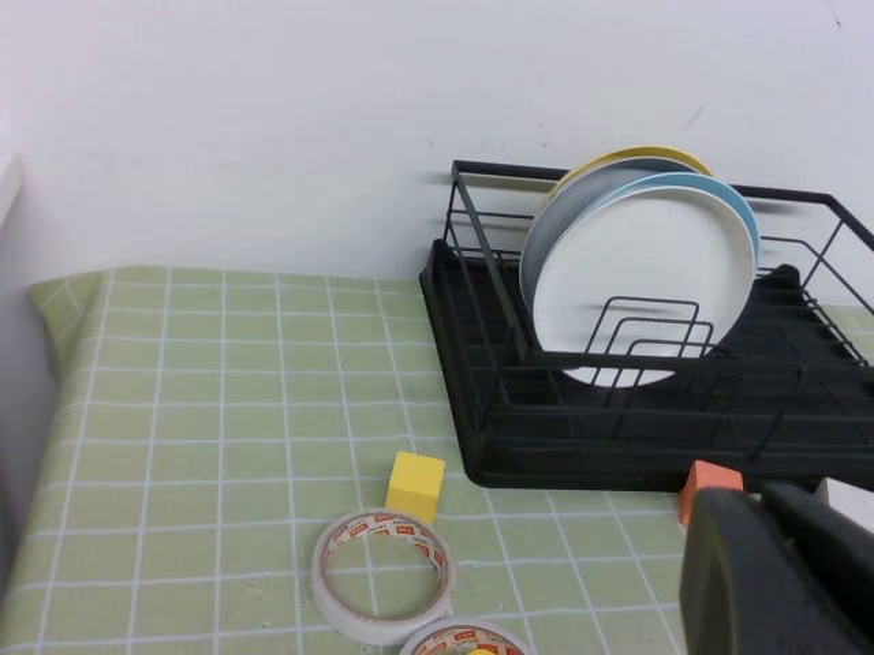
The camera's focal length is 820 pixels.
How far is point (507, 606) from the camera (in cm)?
54.2
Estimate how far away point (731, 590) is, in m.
0.09
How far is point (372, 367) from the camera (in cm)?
72.0
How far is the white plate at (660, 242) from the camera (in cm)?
74.6
